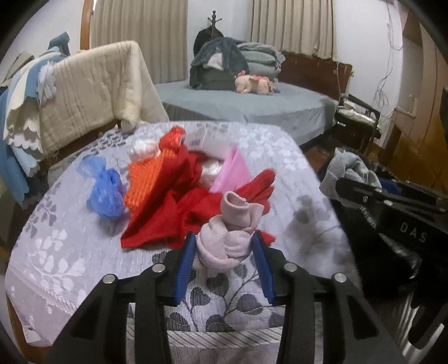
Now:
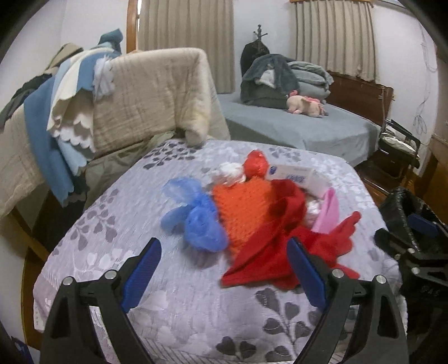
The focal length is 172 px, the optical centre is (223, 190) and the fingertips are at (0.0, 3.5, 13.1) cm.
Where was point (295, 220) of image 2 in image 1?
[182, 180]
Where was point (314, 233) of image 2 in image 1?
[208, 194]
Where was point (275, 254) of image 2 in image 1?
[162, 215]
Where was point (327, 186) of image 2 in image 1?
[229, 146]
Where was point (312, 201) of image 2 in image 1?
[216, 163]
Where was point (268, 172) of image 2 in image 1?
[180, 144]
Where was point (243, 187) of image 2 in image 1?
[156, 161]
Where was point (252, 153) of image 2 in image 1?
[171, 129]
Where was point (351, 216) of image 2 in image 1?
[261, 174]
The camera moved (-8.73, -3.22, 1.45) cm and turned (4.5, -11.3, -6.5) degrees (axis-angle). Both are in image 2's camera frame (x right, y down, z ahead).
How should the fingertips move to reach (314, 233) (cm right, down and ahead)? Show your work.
Match in image 1: (208, 194)
Lens distortion: too large to triangulate
Depth by eye ~ 18.0 cm
Right of the camera ~ 10.7 cm
Down from the camera ~ 5.1 cm
From the fingertips = (right, down, depth) - fingertips = (10.7, 5.1, 18.0) - (0.0, 3.5, 13.1) = (10.7, 1.6, 4.9) cm
Between the fingers? no
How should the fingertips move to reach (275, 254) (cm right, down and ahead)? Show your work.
Match in image 1: (162, 215)
Lens distortion: too large to triangulate
Depth by eye ~ 15.8 cm
Right of the camera ~ 5.1 cm
Down from the camera ~ 6.3 cm
From the fingertips = (right, down, depth) - fingertips = (5.1, 6.3, 15.8) - (0.0, 3.5, 13.1) = (5.1, 2.8, 2.7) cm
Between the fingers? no
